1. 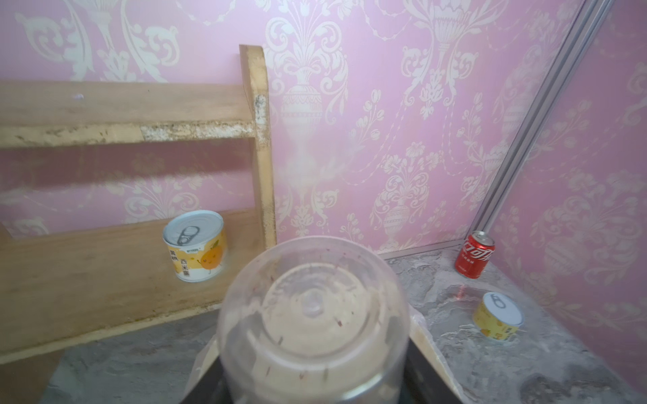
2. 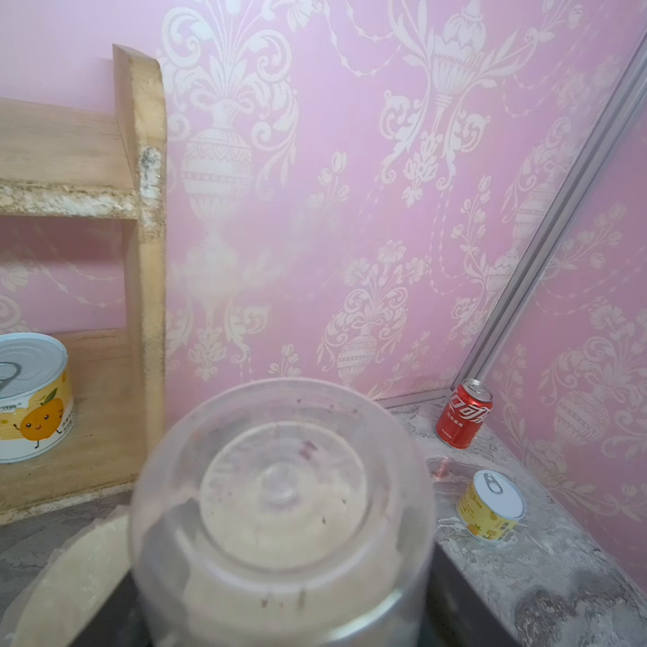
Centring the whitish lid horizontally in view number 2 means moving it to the right.
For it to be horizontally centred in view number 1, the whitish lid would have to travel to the left.
